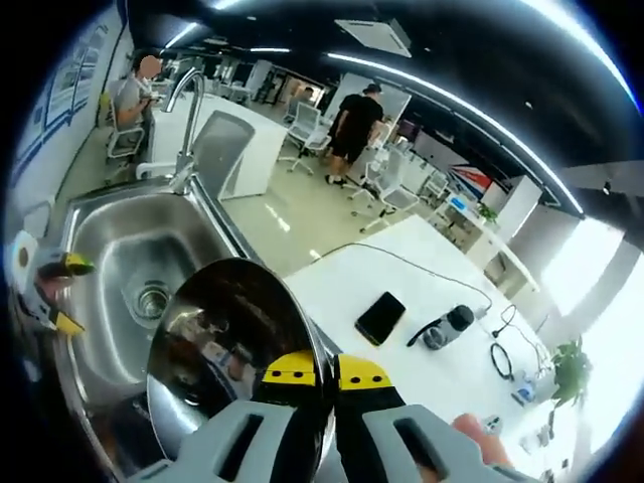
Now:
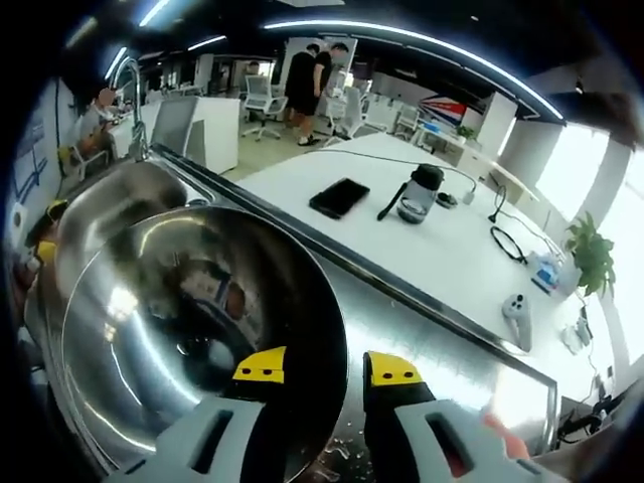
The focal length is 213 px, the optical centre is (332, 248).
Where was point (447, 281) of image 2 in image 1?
[445, 406]
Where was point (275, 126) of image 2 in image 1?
[310, 160]
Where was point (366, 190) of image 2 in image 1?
[403, 310]
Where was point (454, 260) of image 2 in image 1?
[455, 385]
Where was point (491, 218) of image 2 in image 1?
[494, 334]
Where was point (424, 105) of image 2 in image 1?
[452, 171]
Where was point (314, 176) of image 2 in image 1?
[360, 284]
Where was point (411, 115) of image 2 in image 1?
[439, 182]
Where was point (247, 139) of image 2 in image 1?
[280, 165]
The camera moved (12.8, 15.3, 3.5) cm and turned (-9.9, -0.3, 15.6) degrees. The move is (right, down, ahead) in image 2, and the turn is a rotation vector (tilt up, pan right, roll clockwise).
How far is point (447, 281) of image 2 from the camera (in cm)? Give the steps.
Same point in image 1: (445, 406)
Lens distortion: too large to triangulate
Depth by eye ~ 34.4 cm
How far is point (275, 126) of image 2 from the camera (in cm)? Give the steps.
Same point in image 1: (310, 160)
Lens distortion: too large to triangulate
Depth by eye ~ 318.0 cm
